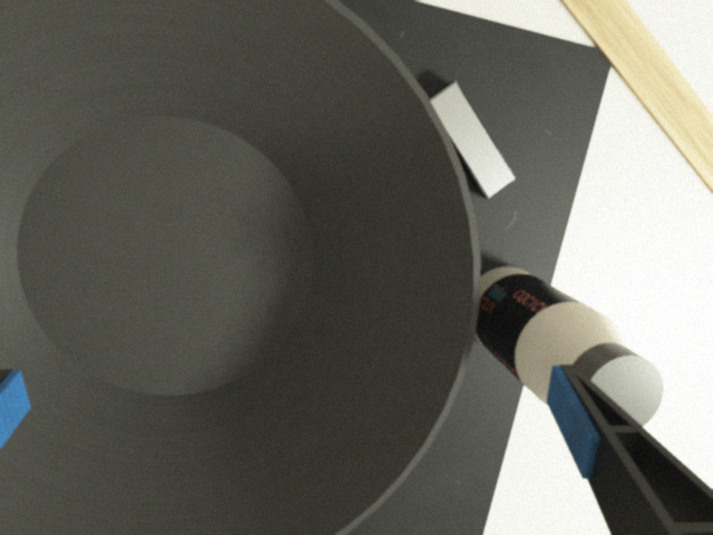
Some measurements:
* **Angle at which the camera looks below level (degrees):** 74
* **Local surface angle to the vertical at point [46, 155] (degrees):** 41
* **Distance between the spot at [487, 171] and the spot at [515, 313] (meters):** 0.069
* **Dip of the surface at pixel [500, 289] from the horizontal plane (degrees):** 90
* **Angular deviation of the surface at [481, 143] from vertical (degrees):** 90
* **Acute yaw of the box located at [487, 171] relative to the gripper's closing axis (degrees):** 55
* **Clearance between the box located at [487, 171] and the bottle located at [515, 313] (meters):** 0.038
